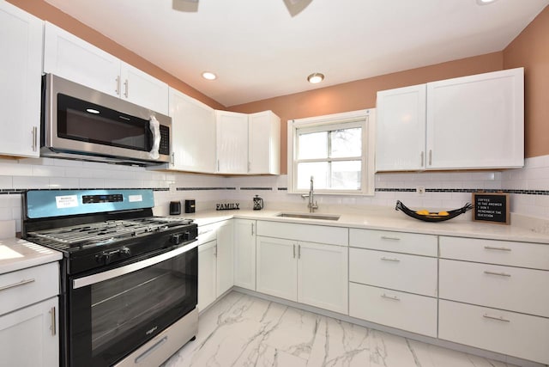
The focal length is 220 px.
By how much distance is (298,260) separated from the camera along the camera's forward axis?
2117 mm

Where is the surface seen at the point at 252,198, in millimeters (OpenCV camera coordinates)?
(-313, 221, 3096)

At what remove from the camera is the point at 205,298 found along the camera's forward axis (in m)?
2.00

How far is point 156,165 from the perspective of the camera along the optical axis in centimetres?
200

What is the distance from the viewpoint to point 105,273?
1.14 metres

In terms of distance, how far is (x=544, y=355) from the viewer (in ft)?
4.55

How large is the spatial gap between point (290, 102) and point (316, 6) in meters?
1.40

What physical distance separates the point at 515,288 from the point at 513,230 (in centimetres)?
41

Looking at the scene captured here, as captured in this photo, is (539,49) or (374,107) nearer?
(539,49)

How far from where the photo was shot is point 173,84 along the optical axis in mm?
2408

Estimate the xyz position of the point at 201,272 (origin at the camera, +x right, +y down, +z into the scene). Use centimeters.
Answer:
(-66, 80, 196)

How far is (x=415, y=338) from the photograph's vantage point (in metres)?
1.75

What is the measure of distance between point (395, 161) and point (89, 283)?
2.40 meters

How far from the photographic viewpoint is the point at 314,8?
4.98 ft

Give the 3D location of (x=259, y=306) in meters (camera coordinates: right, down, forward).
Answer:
(-0.15, 1.25, 2.21)

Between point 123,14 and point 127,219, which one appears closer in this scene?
point 123,14

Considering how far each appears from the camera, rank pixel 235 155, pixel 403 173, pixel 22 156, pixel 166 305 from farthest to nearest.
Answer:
1. pixel 235 155
2. pixel 403 173
3. pixel 166 305
4. pixel 22 156

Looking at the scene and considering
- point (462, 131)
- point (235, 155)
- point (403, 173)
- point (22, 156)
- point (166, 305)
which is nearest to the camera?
point (22, 156)

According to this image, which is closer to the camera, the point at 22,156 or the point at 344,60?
the point at 22,156

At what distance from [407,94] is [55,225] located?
9.73ft

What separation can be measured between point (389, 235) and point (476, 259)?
1.81 feet

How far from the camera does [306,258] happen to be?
2082 mm

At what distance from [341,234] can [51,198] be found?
7.15 ft
